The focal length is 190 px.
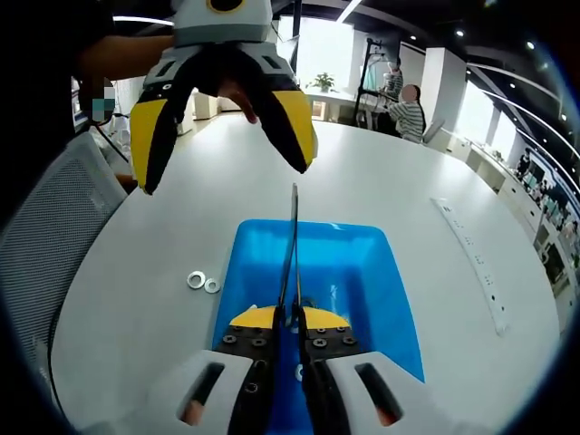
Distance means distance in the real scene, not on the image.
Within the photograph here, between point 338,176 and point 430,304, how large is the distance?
25.3cm

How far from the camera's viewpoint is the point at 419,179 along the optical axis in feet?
1.20

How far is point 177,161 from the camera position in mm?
339

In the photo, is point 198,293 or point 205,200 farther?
point 205,200

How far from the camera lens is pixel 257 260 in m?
0.17

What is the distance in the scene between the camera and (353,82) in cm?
284.8

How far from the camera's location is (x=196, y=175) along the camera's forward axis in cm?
29.9

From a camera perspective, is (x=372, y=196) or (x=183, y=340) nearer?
(x=183, y=340)

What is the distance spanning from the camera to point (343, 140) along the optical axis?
19.52 inches

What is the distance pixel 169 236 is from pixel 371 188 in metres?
0.31

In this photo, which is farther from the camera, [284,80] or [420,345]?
[420,345]

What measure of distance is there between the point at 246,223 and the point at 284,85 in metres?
0.10

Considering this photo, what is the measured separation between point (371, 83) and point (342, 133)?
1.36 m

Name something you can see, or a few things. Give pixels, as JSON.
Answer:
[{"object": "thin metal tweezers", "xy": [292, 246]}]

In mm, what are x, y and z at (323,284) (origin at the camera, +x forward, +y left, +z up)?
(168, -29, -57)

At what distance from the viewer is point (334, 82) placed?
235.2 centimetres

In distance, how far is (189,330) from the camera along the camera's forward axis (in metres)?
0.12

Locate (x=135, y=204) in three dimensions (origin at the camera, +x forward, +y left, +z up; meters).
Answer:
(0.233, 0.251, 0.028)
